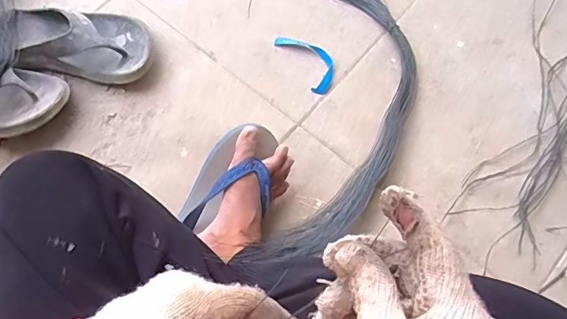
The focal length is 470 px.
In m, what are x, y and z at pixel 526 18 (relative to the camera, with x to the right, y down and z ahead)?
(0.393, -0.229, 0.758)

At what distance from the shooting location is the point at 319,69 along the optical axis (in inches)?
29.34

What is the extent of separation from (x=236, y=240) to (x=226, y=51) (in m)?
0.34

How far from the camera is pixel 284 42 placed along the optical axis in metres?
0.77

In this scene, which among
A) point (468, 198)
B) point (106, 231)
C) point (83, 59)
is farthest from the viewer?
point (83, 59)

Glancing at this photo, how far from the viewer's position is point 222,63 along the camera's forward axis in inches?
30.20

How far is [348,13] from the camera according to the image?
2.566ft

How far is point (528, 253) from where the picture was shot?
2.040 feet

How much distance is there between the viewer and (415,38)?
2.482ft

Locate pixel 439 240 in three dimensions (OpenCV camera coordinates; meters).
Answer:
(0.087, 0.045, 0.263)

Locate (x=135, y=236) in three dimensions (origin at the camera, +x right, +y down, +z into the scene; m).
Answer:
(-0.151, 0.078, 0.483)

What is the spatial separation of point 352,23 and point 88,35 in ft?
1.36

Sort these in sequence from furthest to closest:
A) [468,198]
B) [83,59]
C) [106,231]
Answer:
[83,59]
[468,198]
[106,231]

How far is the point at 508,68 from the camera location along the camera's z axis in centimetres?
73.2

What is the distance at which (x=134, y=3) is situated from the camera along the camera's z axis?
0.82 m

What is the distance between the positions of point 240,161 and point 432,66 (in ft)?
1.16

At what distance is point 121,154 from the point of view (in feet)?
2.34

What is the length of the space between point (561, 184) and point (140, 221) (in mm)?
561

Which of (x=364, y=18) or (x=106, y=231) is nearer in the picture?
(x=106, y=231)

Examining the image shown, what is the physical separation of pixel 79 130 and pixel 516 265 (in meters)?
0.66

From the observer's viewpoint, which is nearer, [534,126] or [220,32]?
[534,126]

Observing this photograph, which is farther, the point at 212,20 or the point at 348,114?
the point at 212,20

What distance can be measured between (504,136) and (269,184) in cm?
35.6
